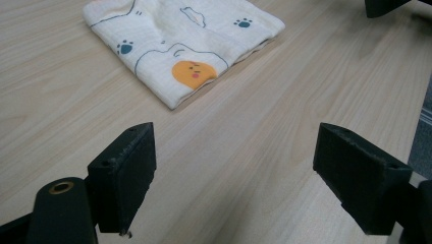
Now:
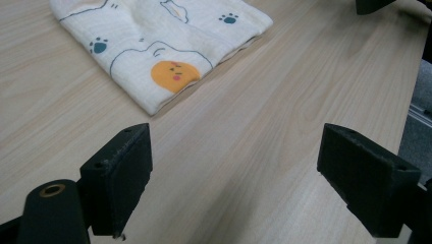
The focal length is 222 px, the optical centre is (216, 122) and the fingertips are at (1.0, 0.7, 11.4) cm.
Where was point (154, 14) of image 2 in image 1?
[174, 19]
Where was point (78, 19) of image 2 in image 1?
[107, 25]
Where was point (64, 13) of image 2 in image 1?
[95, 20]
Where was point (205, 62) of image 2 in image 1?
[221, 62]
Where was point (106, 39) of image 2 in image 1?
[132, 41]
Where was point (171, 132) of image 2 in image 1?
[190, 125]
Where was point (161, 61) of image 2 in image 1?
[181, 61]
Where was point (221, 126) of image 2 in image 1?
[237, 120]
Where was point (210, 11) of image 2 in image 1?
[226, 17]
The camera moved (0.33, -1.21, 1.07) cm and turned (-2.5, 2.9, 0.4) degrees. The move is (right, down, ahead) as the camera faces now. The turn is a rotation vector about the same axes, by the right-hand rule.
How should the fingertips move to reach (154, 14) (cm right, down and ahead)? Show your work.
Same point in image 1: (174, 19)
Lens distortion: small
Corrected for the turn = (174, 19) rotated by (2.5, -2.9, -0.4) degrees = (160, 6)
Parallax in y = 6 − 14 = -8 px, too small to triangulate
Estimated depth ≈ 19.0 cm
Right of the camera = (x − centre x) × depth / focal length = (154 − 216) × 19.0 / 222 = -5.3 cm
Down from the camera = (y − centre y) × depth / focal length = (14 − 122) × 19.0 / 222 = -9.2 cm
Offset = (right, down, depth) − fingertips = (-5.3, -9.2, 19.0) − (1.0, 0.7, 11.4) = (-6.3, -9.9, 7.6) cm
Between the fingers? no
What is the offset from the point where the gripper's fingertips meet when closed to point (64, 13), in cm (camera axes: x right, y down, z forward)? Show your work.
Same point in image 1: (95, 20)
Lens distortion: small
Corrected for the turn = (95, 20) rotated by (2.5, -2.9, -0.4) degrees = (76, 6)
Parallax in x = 76 − 64 = 12 px
Pixels from centre = 76 − 216 = -140 px
Depth = (focal length × move right − pixels from centre × move ahead) / parallax = (222 × 0.33 − (-140) × 1.07) / 12 = (73.26 − (-149.8)) / 12 = 223.06 / 12 = 18.6 cm
Right of the camera = (x − centre x) × depth / focal length = (64 − 216) × 18.6 / 222 = -12.7 cm
Down from the camera = (y − centre y) × depth / focal length = (13 − 122) × 18.6 / 222 = -9.1 cm
Offset = (right, down, depth) − fingertips = (-12.7, -9.1, 18.6) − (1.0, 0.7, 11.4) = (-13.7, -9.8, 7.2) cm
Between the fingers? no
